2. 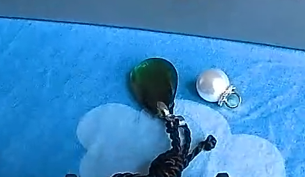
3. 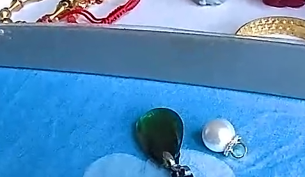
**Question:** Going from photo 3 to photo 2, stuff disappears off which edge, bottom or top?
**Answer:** Top.

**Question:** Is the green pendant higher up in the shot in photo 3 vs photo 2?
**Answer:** No.

